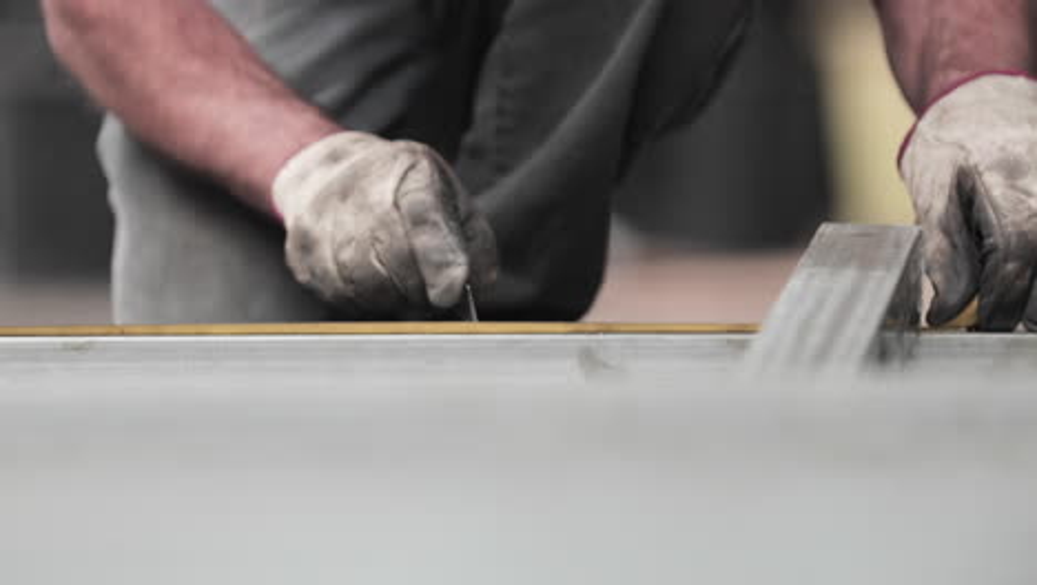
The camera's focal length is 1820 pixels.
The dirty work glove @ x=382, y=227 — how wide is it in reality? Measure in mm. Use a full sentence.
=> The span of the dirty work glove @ x=382, y=227 from edge to edge is 107 millimetres.
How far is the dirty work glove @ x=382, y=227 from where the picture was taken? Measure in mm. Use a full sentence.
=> From the lens, the dirty work glove @ x=382, y=227 is about 1046 millimetres away.
